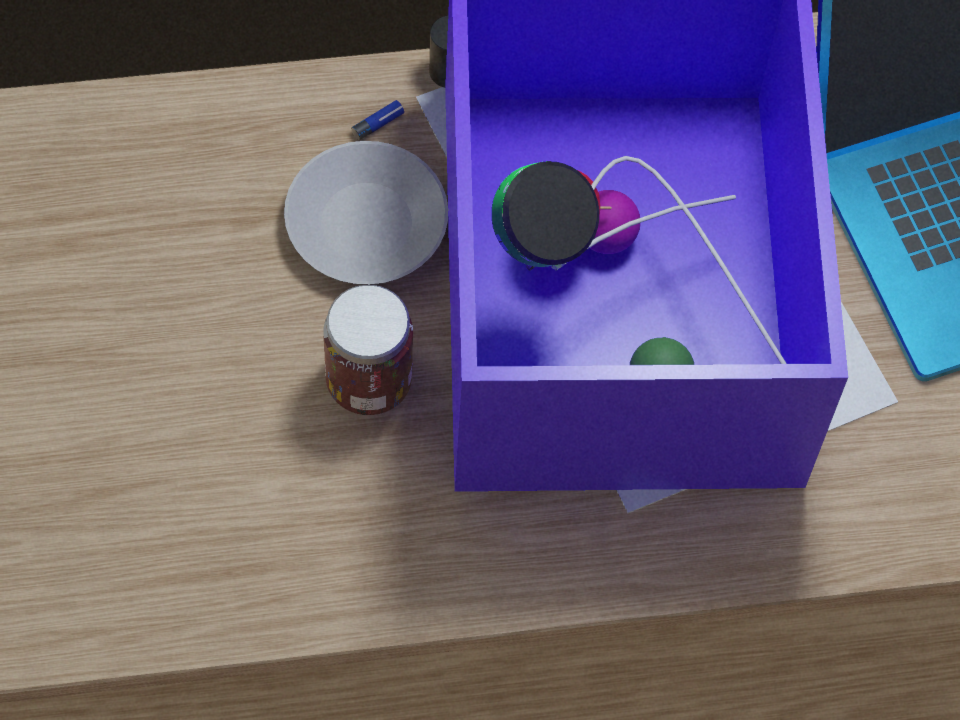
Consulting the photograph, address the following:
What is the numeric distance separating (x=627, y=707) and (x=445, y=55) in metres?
1.038

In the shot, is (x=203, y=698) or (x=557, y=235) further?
(x=203, y=698)

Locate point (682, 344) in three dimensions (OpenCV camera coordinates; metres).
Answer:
(0.174, -0.013, 2.145)

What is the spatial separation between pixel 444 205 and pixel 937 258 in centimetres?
44.1

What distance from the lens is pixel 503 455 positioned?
6.760 feet

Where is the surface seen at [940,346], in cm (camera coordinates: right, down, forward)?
(40.3, -1.2, 219.2)

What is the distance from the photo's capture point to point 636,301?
220.9 cm

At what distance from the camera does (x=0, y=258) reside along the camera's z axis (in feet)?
7.256

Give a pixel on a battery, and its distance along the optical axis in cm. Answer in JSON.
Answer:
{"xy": [377, 120], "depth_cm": 227.1}

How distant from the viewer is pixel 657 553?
2111 mm

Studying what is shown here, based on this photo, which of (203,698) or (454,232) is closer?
(454,232)

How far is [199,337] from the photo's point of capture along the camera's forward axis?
218.5 cm

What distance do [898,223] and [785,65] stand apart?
195 mm

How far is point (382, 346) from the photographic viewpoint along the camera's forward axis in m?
2.062

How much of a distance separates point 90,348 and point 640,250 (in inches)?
19.39

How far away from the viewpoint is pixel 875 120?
2.255m

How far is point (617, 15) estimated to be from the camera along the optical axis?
217.6 centimetres
